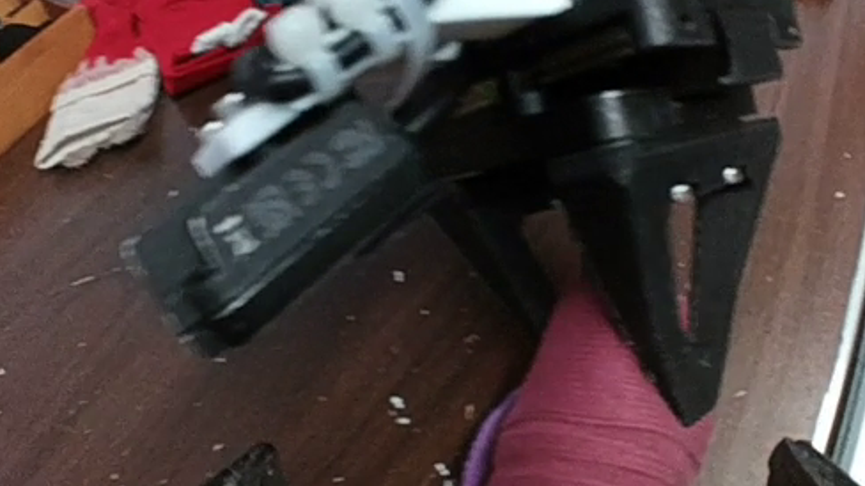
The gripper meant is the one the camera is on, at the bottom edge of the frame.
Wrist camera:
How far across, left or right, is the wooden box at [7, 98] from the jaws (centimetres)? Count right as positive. -33.5
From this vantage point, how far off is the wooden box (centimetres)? 28.3
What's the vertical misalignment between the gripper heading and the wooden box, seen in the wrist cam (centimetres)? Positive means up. +1.3
